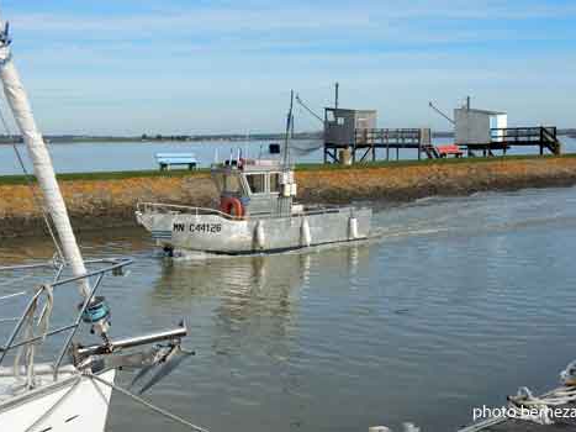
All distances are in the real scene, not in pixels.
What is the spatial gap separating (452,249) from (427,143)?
1272 inches

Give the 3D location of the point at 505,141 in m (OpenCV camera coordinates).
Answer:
(15.66, -5.39, 65.56)

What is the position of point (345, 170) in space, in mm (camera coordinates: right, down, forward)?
(3118, -2424, 48632)

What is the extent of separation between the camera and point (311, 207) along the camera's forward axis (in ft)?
105

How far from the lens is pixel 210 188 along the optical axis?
139 feet

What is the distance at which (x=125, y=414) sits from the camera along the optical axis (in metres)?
12.6

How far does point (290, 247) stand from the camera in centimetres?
2957

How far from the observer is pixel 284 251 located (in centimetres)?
2945

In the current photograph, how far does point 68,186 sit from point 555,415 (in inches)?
1150

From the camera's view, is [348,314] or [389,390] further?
[348,314]

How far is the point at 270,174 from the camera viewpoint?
2865 cm

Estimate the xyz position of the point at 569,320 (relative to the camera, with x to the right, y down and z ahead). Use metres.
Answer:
(5.81, 2.16, 18.83)

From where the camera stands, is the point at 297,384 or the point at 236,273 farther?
the point at 236,273

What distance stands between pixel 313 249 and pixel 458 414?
17.6 m

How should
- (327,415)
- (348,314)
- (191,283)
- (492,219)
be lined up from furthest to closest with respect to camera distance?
(492,219) → (191,283) → (348,314) → (327,415)

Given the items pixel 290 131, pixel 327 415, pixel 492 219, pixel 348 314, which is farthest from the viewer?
pixel 492 219

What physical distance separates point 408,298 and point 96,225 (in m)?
18.2

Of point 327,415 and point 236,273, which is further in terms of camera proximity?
point 236,273

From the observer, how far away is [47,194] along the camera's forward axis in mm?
8731

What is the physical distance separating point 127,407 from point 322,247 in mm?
18160

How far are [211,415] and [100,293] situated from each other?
31.7ft

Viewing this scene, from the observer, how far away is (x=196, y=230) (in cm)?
2770

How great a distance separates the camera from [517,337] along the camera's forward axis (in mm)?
17218
